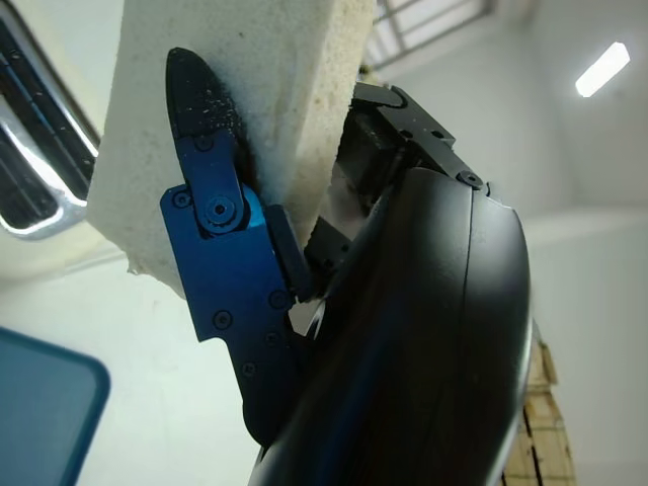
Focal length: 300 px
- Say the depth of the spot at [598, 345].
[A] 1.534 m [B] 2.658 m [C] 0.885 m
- [B] 2.658 m
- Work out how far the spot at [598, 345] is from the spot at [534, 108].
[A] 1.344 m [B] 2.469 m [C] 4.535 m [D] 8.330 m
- [B] 2.469 m
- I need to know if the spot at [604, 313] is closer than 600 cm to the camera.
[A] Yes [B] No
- [A] Yes
